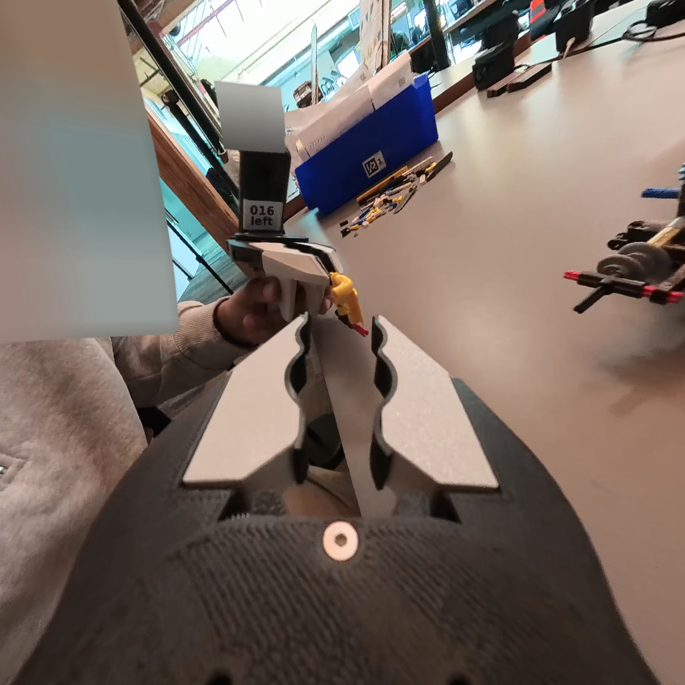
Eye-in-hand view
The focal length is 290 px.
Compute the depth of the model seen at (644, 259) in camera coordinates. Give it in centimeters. approx. 12.4 centimeters
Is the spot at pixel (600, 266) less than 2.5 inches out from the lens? no
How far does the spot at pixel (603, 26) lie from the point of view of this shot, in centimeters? approx. 50.4 centimeters
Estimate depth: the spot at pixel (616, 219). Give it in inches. approx. 7.9 inches
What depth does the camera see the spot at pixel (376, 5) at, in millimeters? approx. 969 millimeters
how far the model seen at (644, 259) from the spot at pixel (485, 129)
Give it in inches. approx. 18.2 inches
